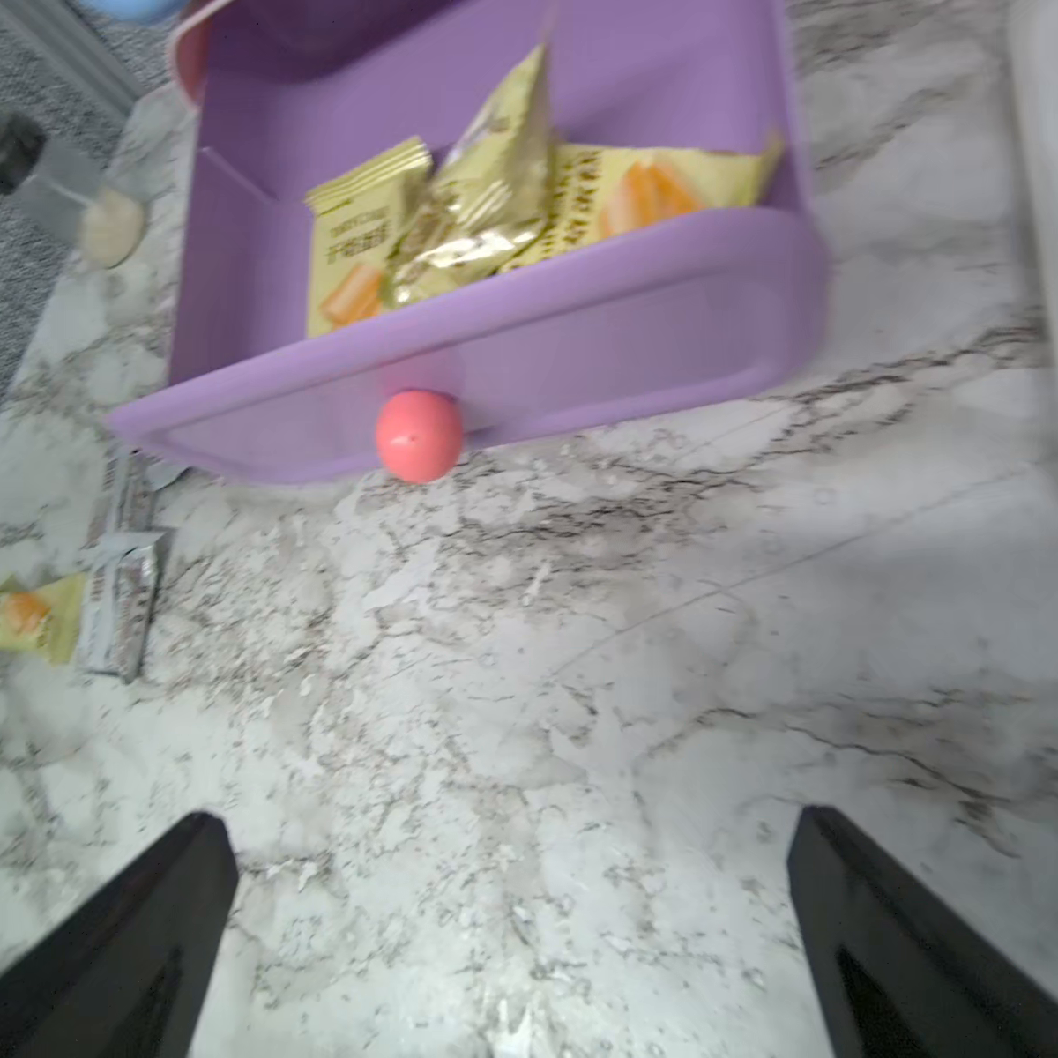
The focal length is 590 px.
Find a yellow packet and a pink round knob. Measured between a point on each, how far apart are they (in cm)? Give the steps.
Yellow packet: pixel (363, 204), depth ~ 21.6 cm
Pink round knob: pixel (421, 435), depth ~ 15.3 cm
Gap in the image plane ~ 9.1 cm
Depth gap = 21.6 - 15.3 = 6.3 cm
Total distance = sqrt(gap in the image plane**2 + depth gap**2) = sqrt(9.1**2 + 6.3**2) = 11.1 cm
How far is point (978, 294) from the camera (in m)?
0.198
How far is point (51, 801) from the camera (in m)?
0.342
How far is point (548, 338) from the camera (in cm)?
13.0
